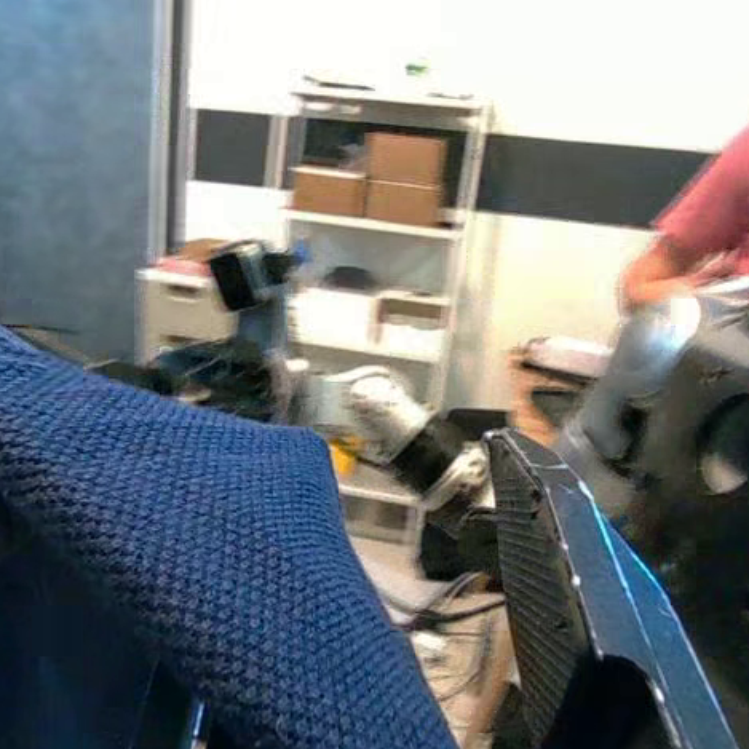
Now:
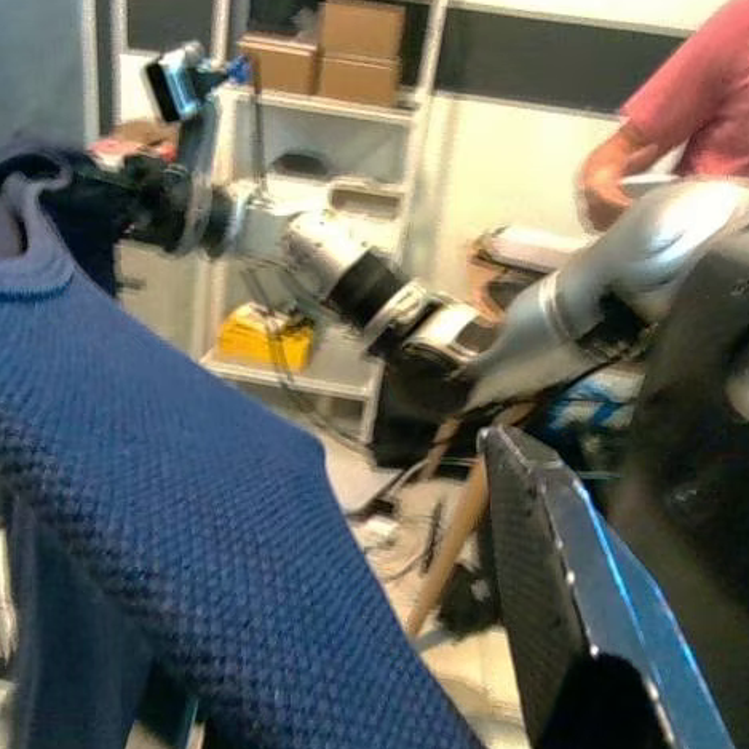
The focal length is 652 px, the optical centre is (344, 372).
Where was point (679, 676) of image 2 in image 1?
on the gripper
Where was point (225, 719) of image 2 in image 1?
on the gripper
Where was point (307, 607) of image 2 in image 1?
on the gripper
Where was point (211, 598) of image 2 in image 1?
on the gripper
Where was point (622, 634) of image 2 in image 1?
on the gripper
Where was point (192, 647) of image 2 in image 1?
on the gripper
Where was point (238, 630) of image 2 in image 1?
on the gripper
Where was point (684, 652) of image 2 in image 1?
on the gripper
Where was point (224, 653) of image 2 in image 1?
on the gripper
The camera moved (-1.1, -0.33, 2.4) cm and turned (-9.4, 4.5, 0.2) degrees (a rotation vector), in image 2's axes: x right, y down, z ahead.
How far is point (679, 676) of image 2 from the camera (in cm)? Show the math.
In image 1: it moves with the camera, so can't triangulate
Depth ≈ 6.6 cm
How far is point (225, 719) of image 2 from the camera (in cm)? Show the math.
In image 1: it moves with the camera, so can't triangulate
Depth ≈ 6.2 cm
